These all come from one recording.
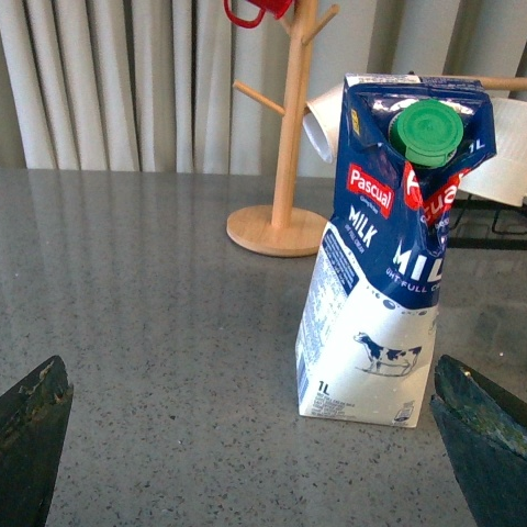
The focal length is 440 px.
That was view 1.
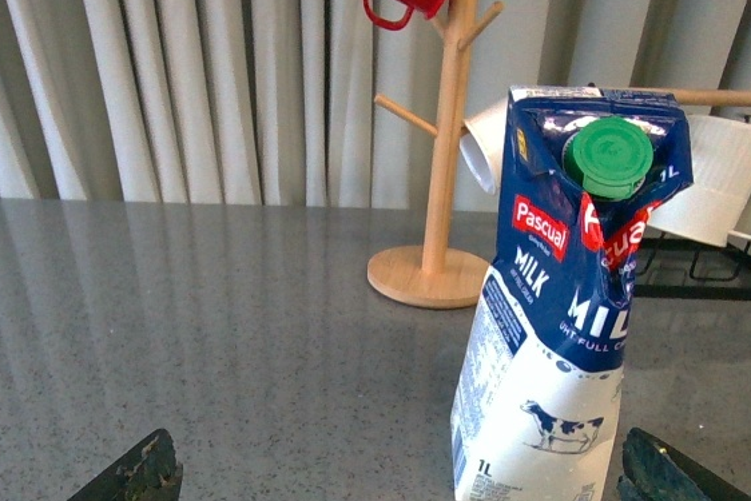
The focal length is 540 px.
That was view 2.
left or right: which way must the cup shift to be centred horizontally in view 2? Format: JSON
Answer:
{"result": "left"}
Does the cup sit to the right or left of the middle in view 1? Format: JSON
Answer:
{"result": "right"}
